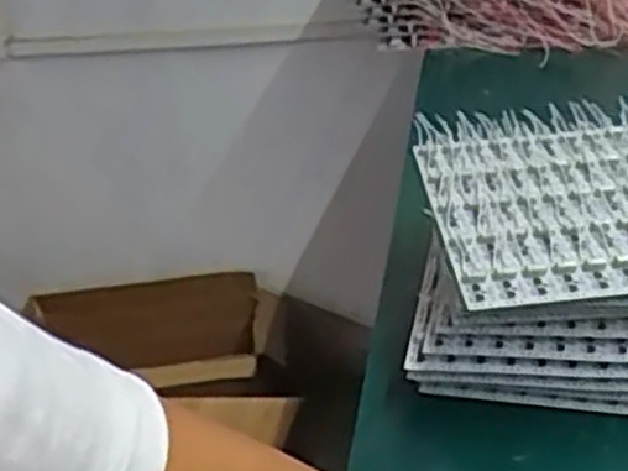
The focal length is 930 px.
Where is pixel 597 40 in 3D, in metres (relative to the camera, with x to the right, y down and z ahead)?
(0.378, -0.260, 1.215)

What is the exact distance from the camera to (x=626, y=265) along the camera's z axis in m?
0.53

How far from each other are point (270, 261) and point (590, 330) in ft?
4.18

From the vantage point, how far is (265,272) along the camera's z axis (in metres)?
1.79

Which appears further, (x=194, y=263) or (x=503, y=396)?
(x=194, y=263)

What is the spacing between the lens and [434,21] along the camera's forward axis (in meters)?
1.28

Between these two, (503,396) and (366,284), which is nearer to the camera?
(503,396)

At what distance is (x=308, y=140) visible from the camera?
173.3cm

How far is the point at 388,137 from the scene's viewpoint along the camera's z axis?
1.66m

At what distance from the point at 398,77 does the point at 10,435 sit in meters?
1.38

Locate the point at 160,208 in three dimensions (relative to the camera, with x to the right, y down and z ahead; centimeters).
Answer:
(-27.4, -4.8, 176.9)

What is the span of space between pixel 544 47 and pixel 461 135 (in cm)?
54.3

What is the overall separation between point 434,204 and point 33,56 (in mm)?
1188

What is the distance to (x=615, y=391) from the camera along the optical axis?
0.53 meters

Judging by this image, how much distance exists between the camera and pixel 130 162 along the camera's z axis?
1.75 metres

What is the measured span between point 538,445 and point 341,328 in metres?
1.25

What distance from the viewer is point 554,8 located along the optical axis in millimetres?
1221

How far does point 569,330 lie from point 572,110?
25.9 centimetres

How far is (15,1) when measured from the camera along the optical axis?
1612 mm

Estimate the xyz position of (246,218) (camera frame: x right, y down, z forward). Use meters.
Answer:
(-0.118, -0.031, 1.763)
